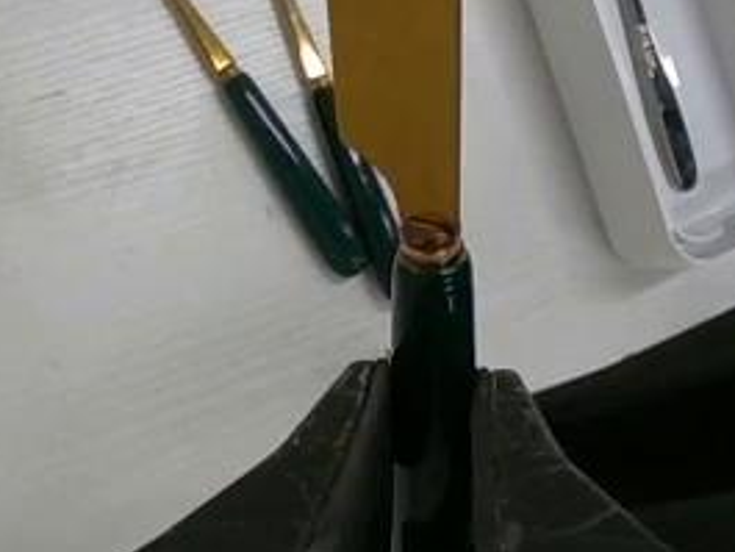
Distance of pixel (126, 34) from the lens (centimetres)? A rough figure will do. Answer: 37 centimetres
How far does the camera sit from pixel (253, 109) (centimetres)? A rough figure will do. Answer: 38 centimetres
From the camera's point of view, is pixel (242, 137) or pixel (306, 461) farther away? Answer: pixel (242, 137)
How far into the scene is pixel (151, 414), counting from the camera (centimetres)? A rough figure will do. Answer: 37 centimetres
